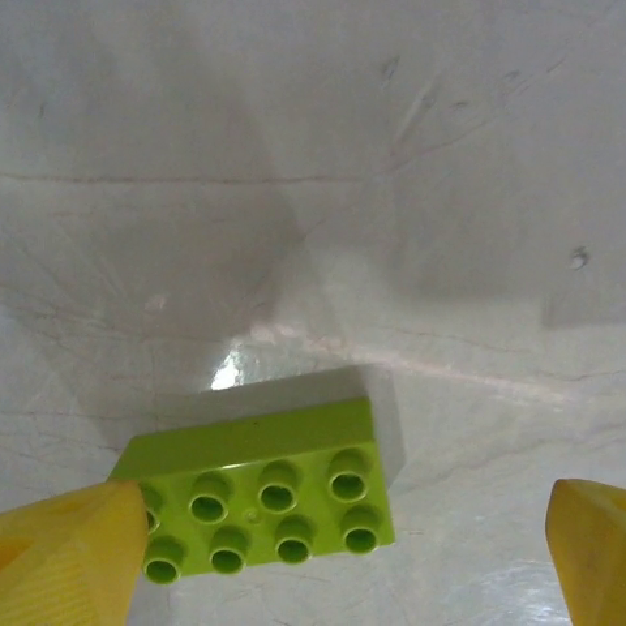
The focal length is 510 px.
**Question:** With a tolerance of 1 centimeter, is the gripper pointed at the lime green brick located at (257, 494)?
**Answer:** No.

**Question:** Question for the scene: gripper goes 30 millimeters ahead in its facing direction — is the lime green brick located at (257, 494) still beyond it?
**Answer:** No.

